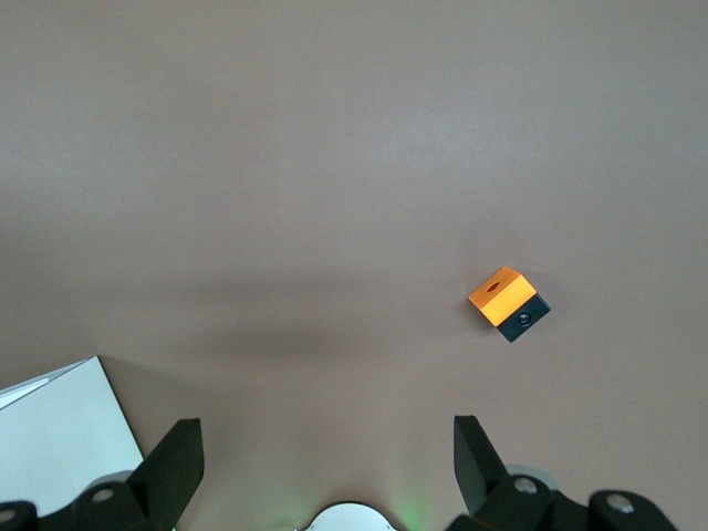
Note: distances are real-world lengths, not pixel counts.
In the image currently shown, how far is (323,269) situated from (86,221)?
364 mm

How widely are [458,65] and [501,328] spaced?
36.4 centimetres

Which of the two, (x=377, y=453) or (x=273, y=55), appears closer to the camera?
(x=273, y=55)

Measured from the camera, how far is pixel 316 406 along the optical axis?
0.679m

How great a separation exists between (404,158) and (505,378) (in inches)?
14.55

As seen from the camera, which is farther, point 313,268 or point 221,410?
point 221,410

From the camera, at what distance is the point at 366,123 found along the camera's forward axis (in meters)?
0.604

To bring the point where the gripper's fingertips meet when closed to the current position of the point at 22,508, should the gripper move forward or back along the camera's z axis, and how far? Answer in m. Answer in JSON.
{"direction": "back", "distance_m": 0.065}

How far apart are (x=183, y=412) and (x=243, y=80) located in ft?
1.703

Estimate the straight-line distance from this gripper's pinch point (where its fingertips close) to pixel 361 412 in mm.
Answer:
542

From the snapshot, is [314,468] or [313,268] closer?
[313,268]

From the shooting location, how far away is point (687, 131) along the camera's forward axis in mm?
592

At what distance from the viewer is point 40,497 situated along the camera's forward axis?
497 mm

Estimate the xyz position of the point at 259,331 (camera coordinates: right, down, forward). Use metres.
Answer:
(-0.150, 0.099, 0.661)

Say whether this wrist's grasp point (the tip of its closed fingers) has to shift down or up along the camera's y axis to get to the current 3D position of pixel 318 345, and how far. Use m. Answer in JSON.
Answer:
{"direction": "down", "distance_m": 0.061}

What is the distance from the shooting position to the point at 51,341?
2.206 ft

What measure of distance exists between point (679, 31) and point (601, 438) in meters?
0.600

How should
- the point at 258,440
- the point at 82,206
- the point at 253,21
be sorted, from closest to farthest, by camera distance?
the point at 253,21, the point at 82,206, the point at 258,440

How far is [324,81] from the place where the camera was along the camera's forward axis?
59.6 centimetres

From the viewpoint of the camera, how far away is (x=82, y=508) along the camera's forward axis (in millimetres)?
100

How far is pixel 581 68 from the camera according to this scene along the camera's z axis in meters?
0.583

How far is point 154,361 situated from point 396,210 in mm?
446

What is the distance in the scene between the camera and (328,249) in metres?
0.636

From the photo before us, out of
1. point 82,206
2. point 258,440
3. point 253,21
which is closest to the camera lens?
point 253,21

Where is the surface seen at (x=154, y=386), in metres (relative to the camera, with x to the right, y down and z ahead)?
(-0.324, 0.191, 0.680)

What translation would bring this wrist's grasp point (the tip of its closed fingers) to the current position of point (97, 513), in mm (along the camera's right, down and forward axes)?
(-48, -3, -67)

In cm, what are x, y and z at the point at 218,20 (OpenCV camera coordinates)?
(-19.1, -34.2, 58.7)
